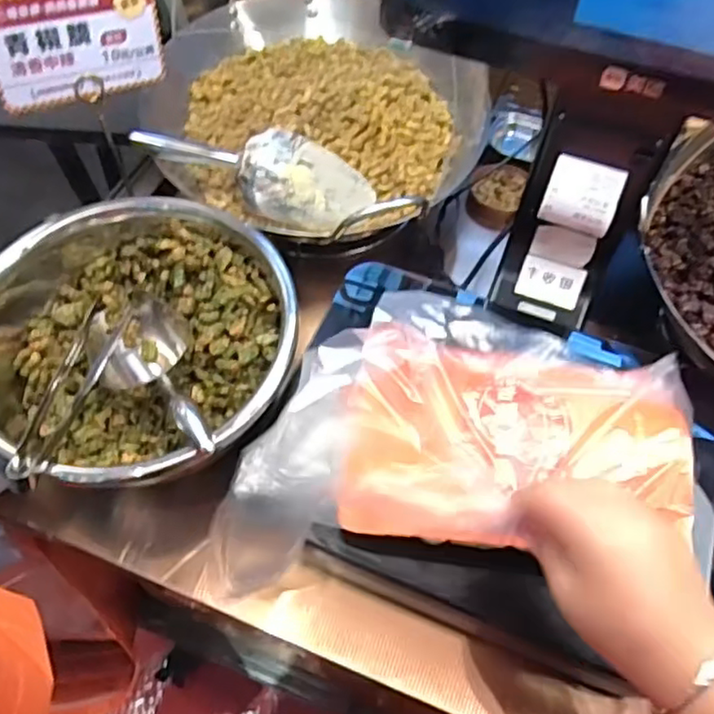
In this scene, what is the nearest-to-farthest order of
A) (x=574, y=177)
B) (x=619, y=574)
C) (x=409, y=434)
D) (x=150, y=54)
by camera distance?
(x=619, y=574) < (x=409, y=434) < (x=574, y=177) < (x=150, y=54)

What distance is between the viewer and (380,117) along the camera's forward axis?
0.685 meters

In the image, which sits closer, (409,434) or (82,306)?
(409,434)

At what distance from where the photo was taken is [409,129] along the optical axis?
69.6 cm

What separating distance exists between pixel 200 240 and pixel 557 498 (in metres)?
0.418

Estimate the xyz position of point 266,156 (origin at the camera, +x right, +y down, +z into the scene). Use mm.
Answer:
(-89, -198, 633)

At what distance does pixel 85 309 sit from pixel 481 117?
0.432m

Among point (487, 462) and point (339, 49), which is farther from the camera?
point (339, 49)

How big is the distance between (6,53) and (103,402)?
0.299 m

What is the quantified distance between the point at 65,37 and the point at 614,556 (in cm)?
55.3

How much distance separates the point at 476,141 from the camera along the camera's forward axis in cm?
64.6

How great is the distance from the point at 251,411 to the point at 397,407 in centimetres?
13.1

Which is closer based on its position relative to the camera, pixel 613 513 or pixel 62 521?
pixel 613 513

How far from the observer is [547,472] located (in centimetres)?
47.4

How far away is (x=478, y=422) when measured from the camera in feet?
1.642

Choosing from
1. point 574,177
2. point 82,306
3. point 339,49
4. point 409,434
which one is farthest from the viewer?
point 339,49

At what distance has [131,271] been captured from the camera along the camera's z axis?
0.643 m

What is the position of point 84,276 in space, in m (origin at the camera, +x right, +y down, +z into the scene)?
(-0.274, -0.081, 0.647)

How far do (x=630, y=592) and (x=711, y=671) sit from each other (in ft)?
0.166

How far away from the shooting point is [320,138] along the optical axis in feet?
2.236

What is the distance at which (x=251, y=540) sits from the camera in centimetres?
47.9

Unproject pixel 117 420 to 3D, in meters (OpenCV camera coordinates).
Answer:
(-0.224, 0.059, 0.603)

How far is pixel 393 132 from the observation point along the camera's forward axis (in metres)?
0.694
